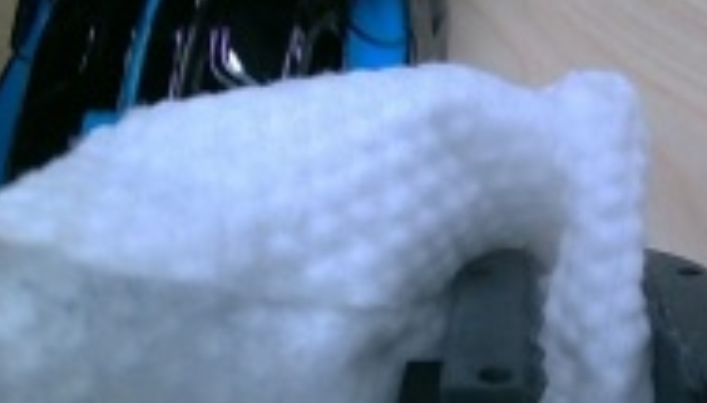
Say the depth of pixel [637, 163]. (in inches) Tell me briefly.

Pixel [637, 163] sits 3.1 inches from the camera.

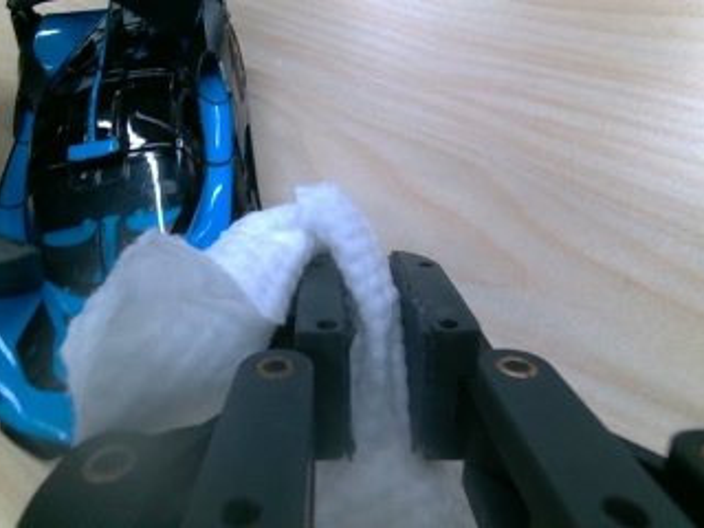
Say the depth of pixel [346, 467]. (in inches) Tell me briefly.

Pixel [346, 467] sits 2.9 inches from the camera.

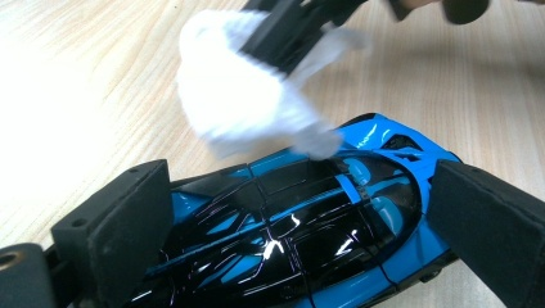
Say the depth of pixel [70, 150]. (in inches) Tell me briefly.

Pixel [70, 150] sits 5.6 inches from the camera.

